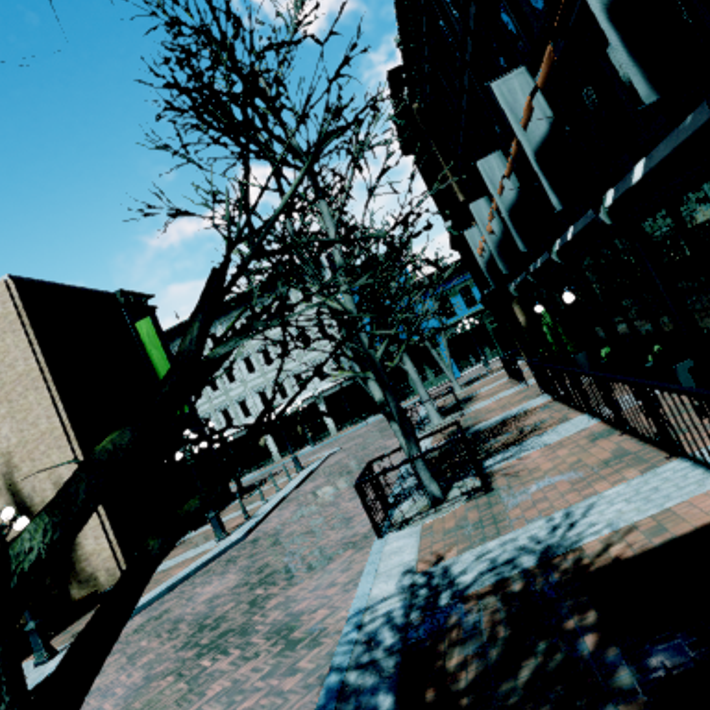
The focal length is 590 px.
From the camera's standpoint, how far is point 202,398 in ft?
159

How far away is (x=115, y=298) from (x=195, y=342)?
2960cm

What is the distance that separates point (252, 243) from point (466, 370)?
44575 millimetres

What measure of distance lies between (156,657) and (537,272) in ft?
51.0

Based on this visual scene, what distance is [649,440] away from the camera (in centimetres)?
833

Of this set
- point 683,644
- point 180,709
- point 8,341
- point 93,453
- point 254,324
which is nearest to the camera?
point 93,453

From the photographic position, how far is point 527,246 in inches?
630

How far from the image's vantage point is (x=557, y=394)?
14.7m

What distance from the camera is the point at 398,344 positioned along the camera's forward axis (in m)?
22.4

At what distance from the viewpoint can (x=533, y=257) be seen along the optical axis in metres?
20.6

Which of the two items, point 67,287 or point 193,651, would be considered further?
point 67,287

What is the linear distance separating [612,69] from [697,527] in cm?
688

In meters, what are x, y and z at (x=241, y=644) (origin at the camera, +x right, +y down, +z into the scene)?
(-1.63, 4.14, 8.99)

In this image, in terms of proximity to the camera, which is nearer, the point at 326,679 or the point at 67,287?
the point at 326,679

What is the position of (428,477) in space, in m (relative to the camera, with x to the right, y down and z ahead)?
(1.31, 2.13, 10.68)

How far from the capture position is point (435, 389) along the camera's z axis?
45.7 m

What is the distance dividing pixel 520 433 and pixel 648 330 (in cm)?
369

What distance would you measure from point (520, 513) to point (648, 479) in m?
1.79

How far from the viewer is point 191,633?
1087cm

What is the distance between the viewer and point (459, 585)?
6856mm

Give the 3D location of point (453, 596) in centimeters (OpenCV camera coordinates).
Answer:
(108, 258, 664)

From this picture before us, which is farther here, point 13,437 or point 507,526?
point 13,437

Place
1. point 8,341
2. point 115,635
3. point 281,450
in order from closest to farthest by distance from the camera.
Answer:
point 115,635 < point 8,341 < point 281,450
